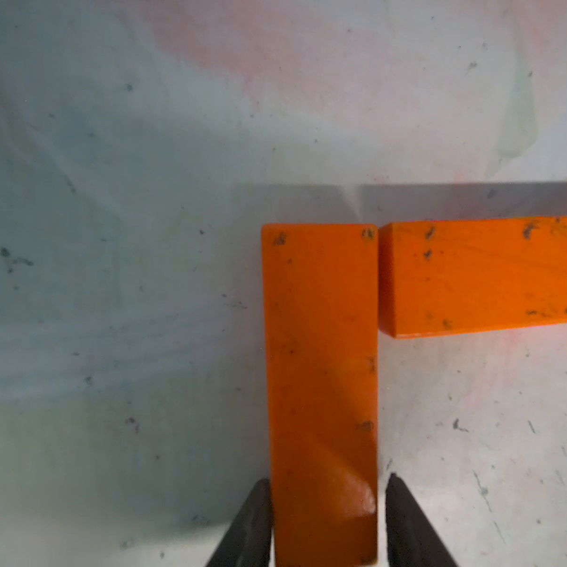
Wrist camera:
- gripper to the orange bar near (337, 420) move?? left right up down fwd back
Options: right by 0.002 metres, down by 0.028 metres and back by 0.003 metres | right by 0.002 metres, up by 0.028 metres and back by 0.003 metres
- right by 0.002 metres, up by 0.028 metres and back by 0.003 metres
